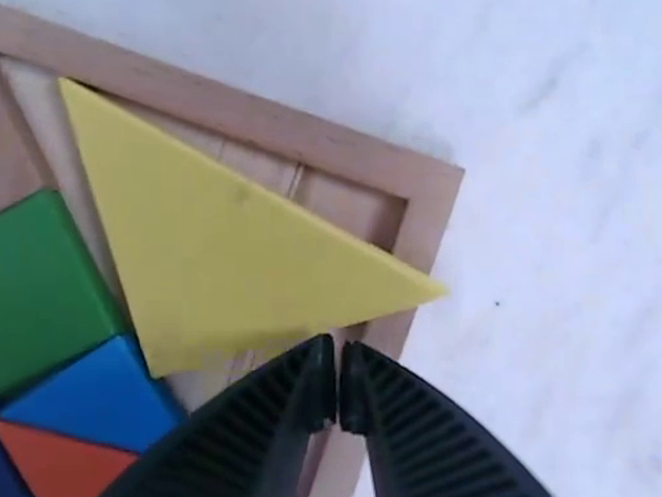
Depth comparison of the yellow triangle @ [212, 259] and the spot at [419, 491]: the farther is the yellow triangle @ [212, 259].
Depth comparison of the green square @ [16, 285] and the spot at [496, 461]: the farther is the green square @ [16, 285].
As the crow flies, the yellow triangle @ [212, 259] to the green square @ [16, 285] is 4.4 centimetres.
